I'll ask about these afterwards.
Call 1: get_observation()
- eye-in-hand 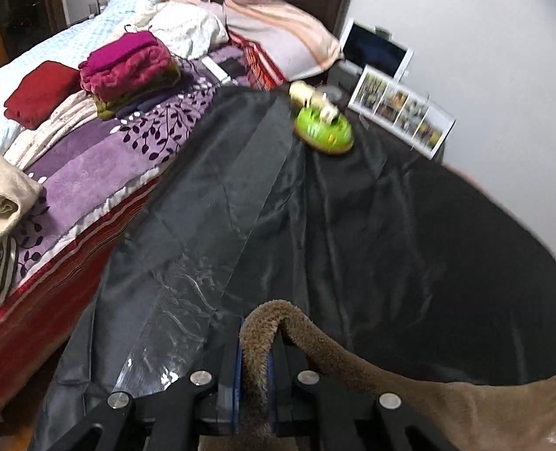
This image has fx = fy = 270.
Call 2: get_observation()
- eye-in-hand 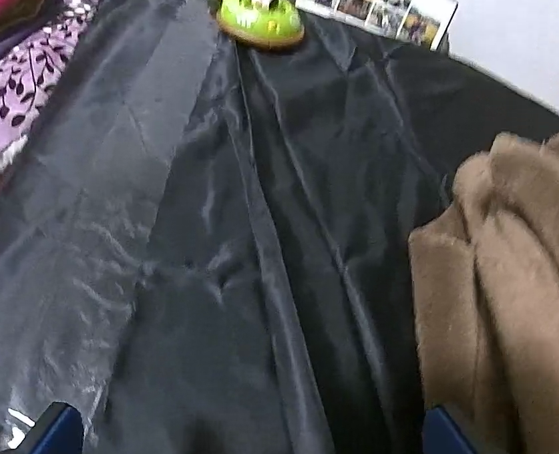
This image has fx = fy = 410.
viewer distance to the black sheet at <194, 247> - 21 centimetres
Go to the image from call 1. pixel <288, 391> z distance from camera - 7 centimetres
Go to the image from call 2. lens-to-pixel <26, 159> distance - 22 centimetres
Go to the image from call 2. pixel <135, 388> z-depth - 17 centimetres
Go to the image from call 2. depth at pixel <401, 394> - 19 centimetres
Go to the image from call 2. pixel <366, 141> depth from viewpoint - 29 centimetres
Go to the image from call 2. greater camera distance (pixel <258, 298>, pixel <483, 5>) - pixel <483, 5>
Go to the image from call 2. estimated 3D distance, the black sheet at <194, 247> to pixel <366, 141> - 15 centimetres
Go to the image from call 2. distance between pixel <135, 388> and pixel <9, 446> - 7 centimetres
